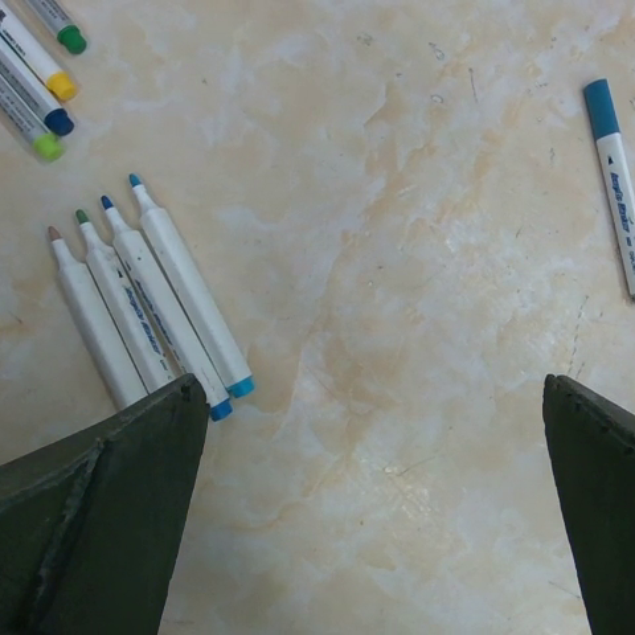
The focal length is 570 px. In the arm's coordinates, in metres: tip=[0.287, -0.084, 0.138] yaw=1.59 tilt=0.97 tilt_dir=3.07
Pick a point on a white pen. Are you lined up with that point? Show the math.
White pen: at (78, 287)
Where the gripper would land if lowered straight down: (340, 382)
Gap right in the image ≈ -0.115 m
Gap up in the image ≈ 0.041 m
Image right, in the arm's axes = (cos(yaw), sin(yaw)) = (cos(1.59), sin(1.59)) = (-0.019, 1.000)
Image up, in the arm's axes = (-sin(yaw), cos(yaw)) = (-1.000, -0.019)
Move = gap right × image right + gap up × image up = -0.115 × (-0.019, 1.000) + 0.041 × (-1.000, -0.019) = (-0.039, -0.116) m
Target = tip + move = (0.287, -0.084) + (-0.039, -0.116) = (0.248, -0.200) m
Length of the move = √((-0.039)² + (-0.116)²) = 0.122 m
Lined up (within 0.02 m)? 0.122 ≥ 0.02, so no
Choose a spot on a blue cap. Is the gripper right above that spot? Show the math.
Blue cap: at (597, 93)
Where the gripper would land if lowered straight down: (340, 382)
Gap right in the image ≈ 0.136 m
Gap up in the image ≈ 0.152 m
Image right, in the arm's axes = (cos(yaw), sin(yaw)) = (cos(1.59), sin(1.59)) = (-0.019, 1.000)
Image up, in the arm's axes = (-sin(yaw), cos(yaw)) = (-1.000, -0.019)
Move = gap right × image right + gap up × image up = 0.136 × (-0.019, 1.000) + 0.152 × (-1.000, -0.019) = (-0.155, 0.133) m
Target = tip + move = (0.287, -0.084) + (-0.155, 0.133) = (0.132, 0.049) m
Length of the move = √((-0.155)² + 0.133²) = 0.204 m
Lined up (within 0.02 m)? 0.204 ≥ 0.02, so no
